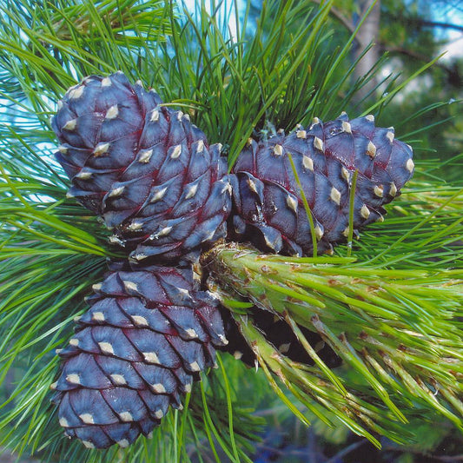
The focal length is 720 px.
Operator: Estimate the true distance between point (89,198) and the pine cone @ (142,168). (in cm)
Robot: 2.3 centimetres
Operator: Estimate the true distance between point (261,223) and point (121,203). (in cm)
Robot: 5.1 centimetres
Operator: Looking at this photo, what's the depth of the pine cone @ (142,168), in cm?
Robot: 24.6 centimetres
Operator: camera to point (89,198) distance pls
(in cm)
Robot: 25.3 centimetres
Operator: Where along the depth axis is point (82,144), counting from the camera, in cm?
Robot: 24.3 centimetres
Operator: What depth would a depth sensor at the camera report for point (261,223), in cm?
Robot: 26.2 centimetres
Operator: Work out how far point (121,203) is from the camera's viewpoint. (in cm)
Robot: 24.8 centimetres
